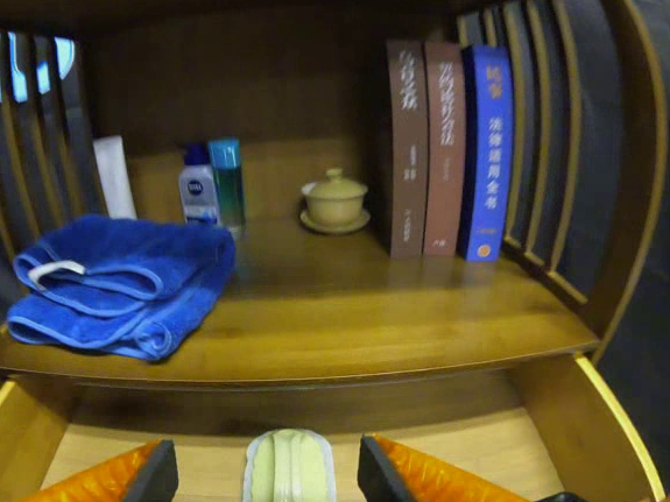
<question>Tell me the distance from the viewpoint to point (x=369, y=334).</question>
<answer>Its depth is about 284 millimeters.</answer>
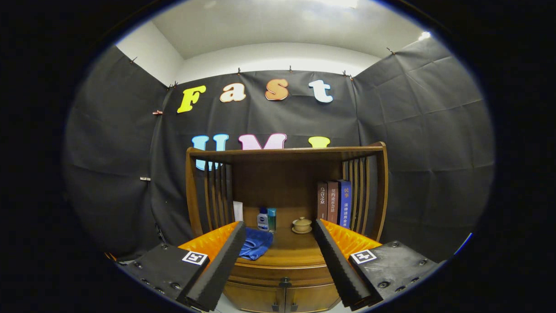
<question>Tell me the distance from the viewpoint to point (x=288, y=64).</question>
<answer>Its depth is about 1390 millimeters.</answer>
